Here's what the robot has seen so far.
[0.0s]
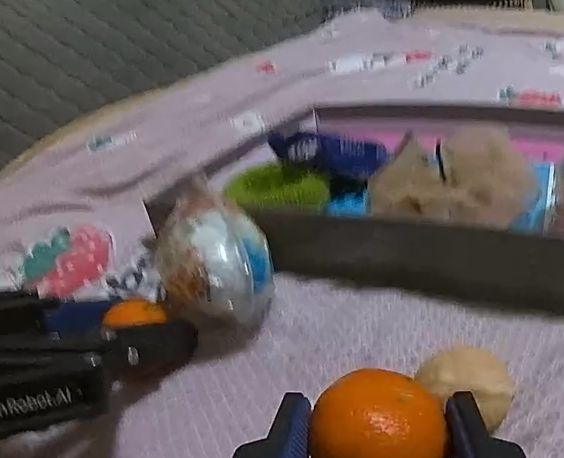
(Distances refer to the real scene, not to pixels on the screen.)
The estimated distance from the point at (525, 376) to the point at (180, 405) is 13.7 cm.
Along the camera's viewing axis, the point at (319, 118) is 43.9 cm out.
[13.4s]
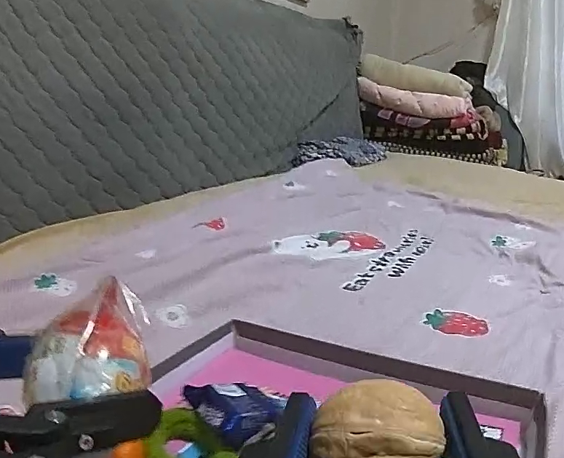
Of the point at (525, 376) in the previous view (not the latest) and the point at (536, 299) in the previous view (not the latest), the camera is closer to the point at (525, 376) in the previous view (not the latest).
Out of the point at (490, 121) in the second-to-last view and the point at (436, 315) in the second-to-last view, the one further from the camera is the point at (490, 121) in the second-to-last view.
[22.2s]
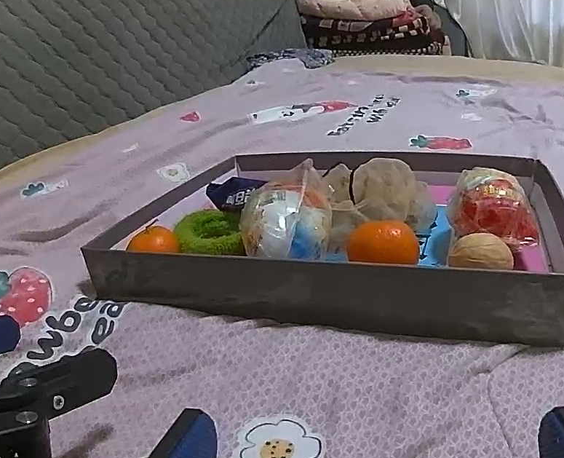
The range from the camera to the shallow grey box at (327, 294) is 21.7 cm.
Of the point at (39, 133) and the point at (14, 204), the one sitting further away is the point at (39, 133).
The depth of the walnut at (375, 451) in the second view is 8.9 cm.
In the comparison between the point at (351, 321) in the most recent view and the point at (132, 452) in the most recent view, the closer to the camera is the point at (132, 452) in the most recent view.
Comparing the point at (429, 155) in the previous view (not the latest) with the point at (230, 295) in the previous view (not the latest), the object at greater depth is the point at (429, 155) in the previous view (not the latest).
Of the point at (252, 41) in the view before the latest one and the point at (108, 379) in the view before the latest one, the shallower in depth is the point at (108, 379) in the view before the latest one.
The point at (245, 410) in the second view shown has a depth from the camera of 28.2 cm.
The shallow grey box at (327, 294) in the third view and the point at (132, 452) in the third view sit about 11.9 cm from each other.
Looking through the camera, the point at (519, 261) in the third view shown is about 23.2 cm away.
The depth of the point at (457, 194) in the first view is 19.3 cm.
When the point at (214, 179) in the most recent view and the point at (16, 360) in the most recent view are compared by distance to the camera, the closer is the point at (16, 360) in the most recent view.
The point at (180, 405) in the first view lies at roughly 17.2 cm from the camera.
